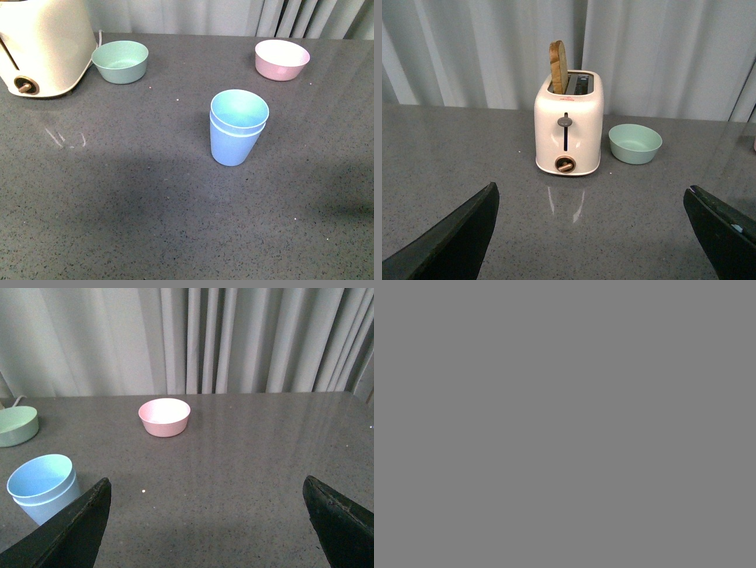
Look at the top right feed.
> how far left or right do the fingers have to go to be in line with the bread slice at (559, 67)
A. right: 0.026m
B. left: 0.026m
B
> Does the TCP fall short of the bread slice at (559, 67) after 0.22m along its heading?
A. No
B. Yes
B
